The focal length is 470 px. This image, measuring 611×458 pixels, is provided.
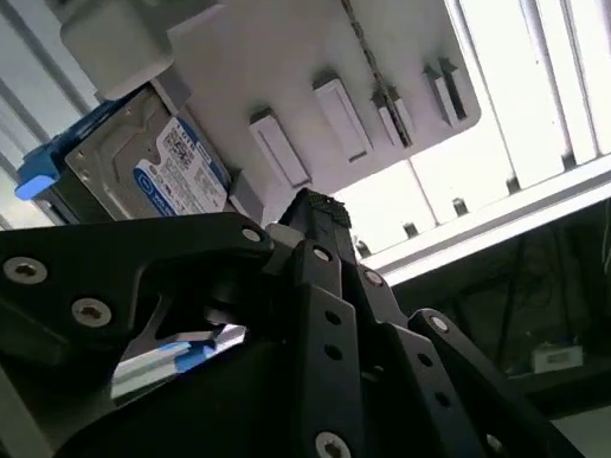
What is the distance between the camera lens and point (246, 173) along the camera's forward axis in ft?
1.094

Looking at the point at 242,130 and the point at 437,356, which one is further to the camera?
the point at 242,130

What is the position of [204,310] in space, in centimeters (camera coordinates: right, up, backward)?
(-2.3, -1.9, -10.6)

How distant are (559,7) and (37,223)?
1.295 ft

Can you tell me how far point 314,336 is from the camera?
3.28 inches

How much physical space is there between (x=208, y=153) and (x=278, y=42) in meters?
0.082

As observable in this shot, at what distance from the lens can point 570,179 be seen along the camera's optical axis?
1.142 feet

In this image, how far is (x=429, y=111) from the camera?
1.030 ft

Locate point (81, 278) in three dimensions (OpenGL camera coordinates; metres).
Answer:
(-0.036, -0.008, -0.074)

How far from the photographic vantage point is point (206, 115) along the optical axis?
31.2 cm

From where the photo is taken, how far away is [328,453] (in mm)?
62

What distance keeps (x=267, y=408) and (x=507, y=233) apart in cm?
33.9

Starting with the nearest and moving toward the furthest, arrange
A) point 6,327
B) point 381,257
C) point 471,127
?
point 6,327
point 471,127
point 381,257

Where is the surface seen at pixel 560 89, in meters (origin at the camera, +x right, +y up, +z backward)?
(0.167, 0.091, -0.316)

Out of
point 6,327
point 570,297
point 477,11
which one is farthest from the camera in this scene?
point 570,297

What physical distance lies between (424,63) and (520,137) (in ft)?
0.299

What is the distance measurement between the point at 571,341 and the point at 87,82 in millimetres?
1634

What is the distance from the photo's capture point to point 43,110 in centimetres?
31.8

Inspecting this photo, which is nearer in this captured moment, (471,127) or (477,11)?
(477,11)

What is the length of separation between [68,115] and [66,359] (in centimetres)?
30.3

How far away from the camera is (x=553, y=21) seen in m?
0.295

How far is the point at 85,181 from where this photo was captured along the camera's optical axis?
17.7 cm

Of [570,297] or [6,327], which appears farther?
[570,297]
